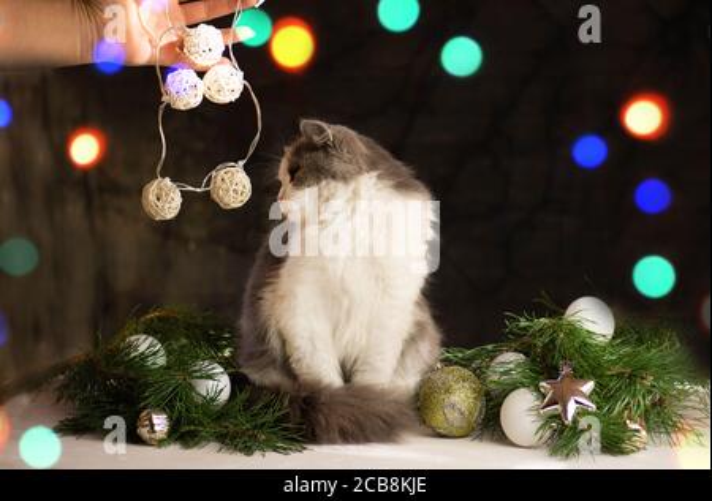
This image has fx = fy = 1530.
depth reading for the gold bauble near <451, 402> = 1.74 m.
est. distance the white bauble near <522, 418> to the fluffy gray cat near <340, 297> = 0.25 m.
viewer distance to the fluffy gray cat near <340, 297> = 1.77 m.
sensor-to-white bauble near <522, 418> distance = 1.70 m.
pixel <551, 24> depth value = 2.25 m.
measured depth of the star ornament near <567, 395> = 1.68 m.
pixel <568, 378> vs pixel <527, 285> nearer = Pixel <568, 378>.
